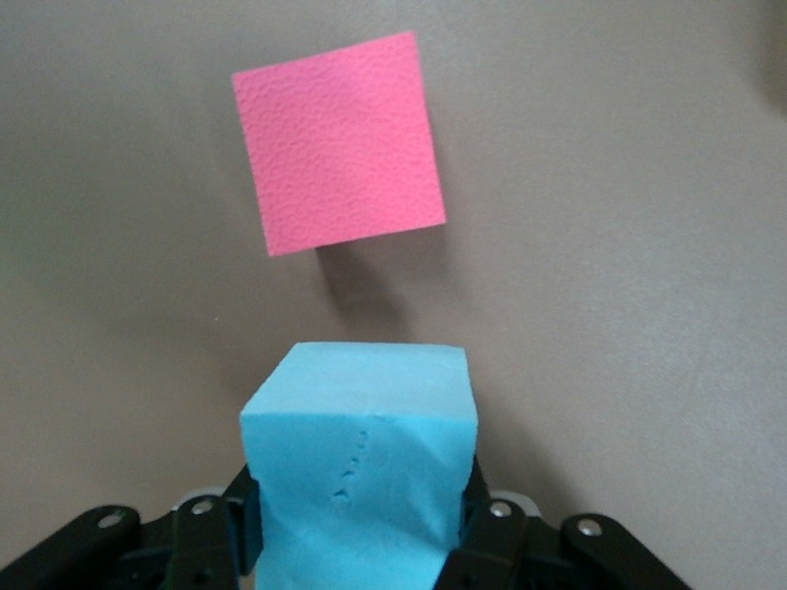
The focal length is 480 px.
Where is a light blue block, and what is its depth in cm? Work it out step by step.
Pixel: (359, 430)
Edges: (250, 466), (471, 466)
Span in the image = 471 - 250 = 221 px
Actual span ≈ 5.7 cm
Distance = focal length · actual span / span in the image = 480 · 5.7 / 221 = 12.4 cm
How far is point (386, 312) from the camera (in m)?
0.216
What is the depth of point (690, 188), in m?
0.196
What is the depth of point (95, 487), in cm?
24.7
